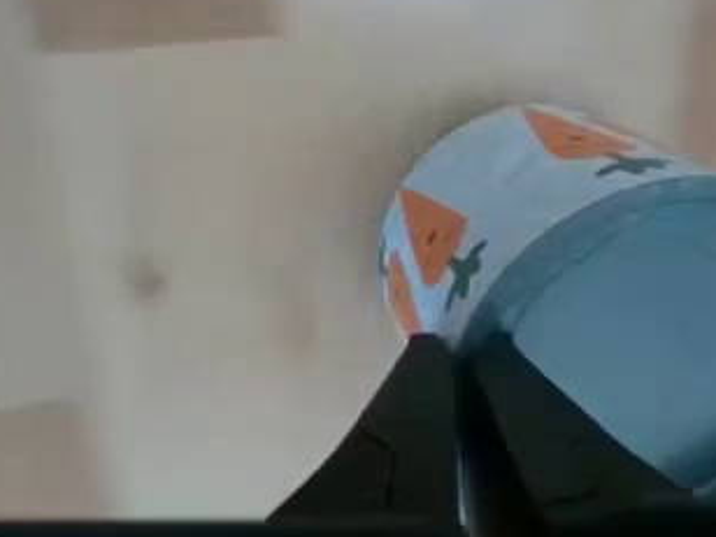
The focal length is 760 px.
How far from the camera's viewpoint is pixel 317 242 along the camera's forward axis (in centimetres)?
16.3

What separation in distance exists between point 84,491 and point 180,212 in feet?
0.239

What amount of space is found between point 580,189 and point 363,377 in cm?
8.9

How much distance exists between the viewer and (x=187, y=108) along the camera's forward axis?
0.145 m

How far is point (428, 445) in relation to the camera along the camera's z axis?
7.1cm

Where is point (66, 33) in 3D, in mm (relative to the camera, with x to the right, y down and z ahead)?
(-53, -43, 135)

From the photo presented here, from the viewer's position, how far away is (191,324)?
165 mm

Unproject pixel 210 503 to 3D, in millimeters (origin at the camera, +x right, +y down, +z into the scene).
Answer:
(-36, 57, 186)

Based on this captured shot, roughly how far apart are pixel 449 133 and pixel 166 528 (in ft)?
0.438

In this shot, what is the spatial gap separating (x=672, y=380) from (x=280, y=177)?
0.274 ft

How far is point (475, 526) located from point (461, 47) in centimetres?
10.0

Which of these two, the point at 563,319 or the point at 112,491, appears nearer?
the point at 563,319

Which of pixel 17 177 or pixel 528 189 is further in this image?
pixel 17 177

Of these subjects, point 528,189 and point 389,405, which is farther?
point 528,189

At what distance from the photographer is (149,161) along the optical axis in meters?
0.148

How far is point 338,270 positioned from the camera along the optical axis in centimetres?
16.7

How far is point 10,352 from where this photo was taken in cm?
15.8

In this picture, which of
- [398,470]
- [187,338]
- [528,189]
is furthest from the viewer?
[187,338]

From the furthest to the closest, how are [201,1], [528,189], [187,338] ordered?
[187,338] → [201,1] → [528,189]

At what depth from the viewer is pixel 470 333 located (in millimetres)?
101

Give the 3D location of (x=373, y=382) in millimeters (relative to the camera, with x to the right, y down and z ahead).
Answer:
(4, 27, 182)

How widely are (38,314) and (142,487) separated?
0.051 metres

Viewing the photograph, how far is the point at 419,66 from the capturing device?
15.2 cm
